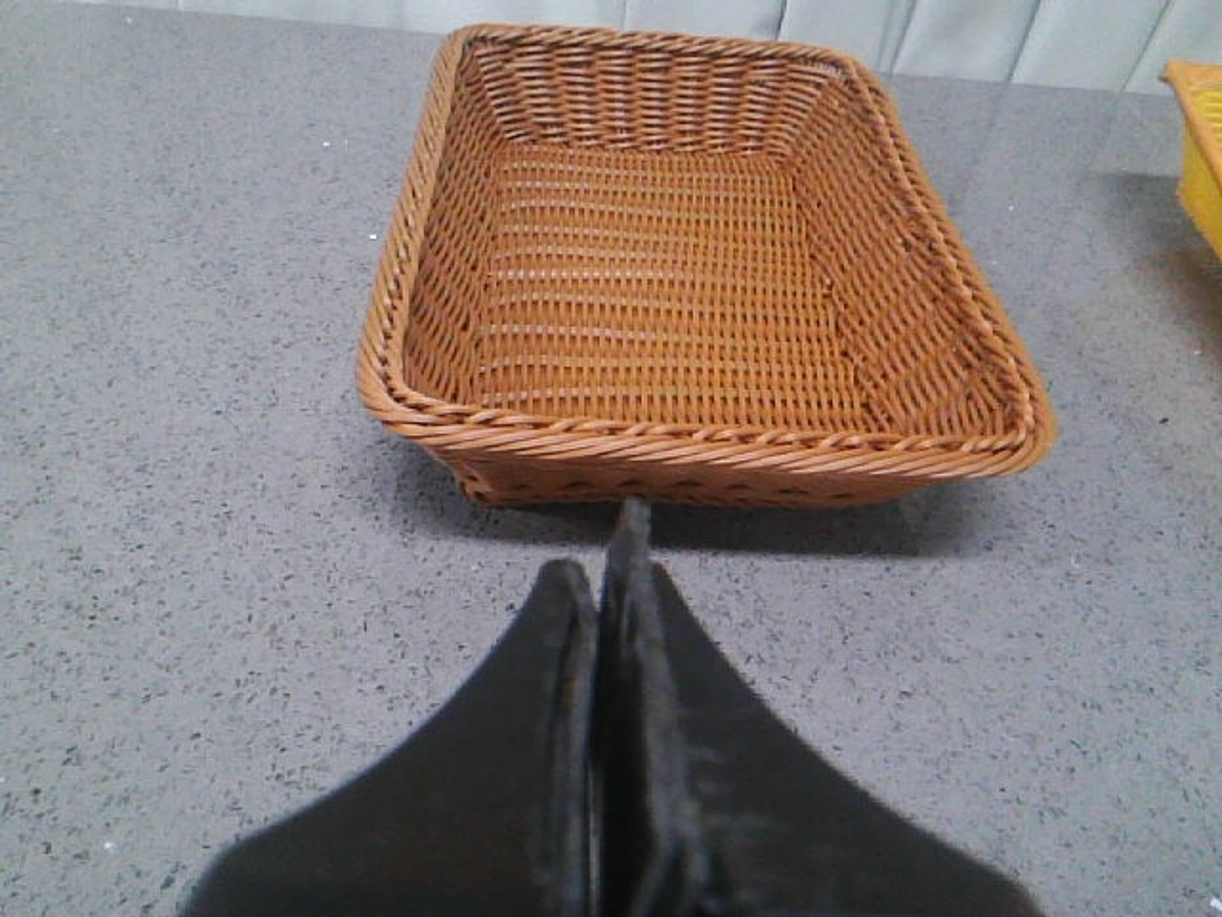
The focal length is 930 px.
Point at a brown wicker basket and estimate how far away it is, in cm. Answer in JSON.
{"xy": [676, 276], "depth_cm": 46.1}
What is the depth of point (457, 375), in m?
0.38
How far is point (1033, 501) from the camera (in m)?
0.39
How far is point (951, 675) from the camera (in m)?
0.32
